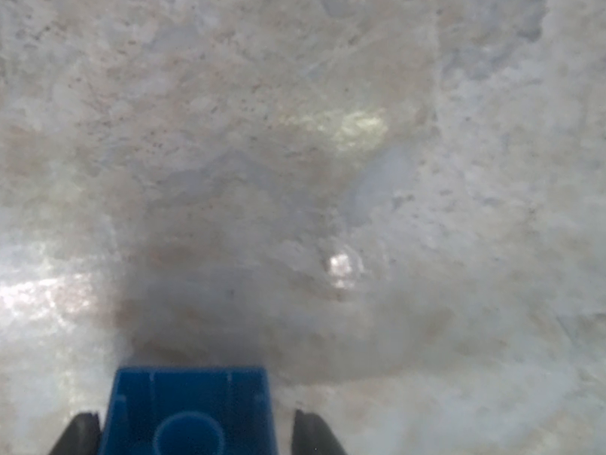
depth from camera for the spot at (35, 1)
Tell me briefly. Looks like 2.9 inches.
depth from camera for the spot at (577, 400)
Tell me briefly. Looks like 5.0 inches.
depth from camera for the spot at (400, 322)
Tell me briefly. Looks like 4.4 inches.
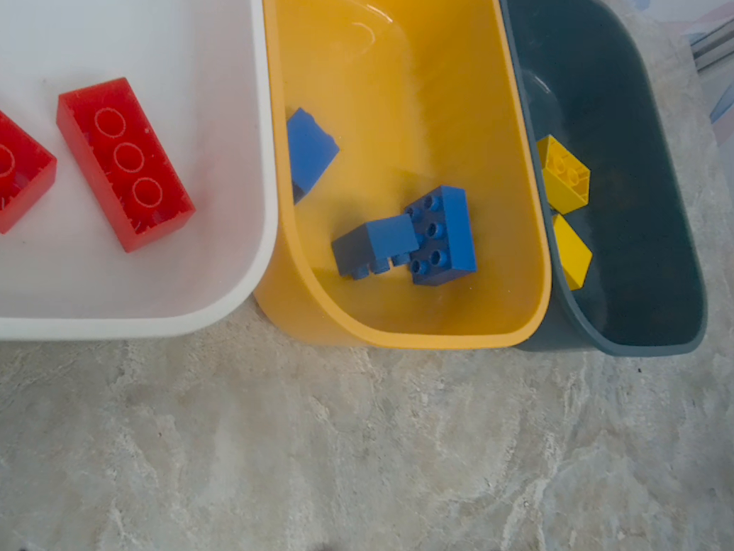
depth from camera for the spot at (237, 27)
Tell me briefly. Looks like 8.2 inches.
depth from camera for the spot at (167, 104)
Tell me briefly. Looks like 9.1 inches.
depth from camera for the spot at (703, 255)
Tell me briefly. Looks like 22.9 inches.
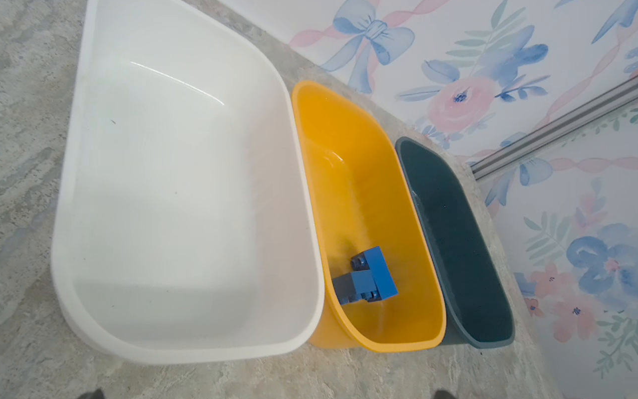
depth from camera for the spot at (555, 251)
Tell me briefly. Looks like 30.7 inches.
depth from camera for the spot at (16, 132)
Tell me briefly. Looks like 7.4 inches.
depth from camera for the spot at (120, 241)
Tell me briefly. Looks like 8.0 inches.
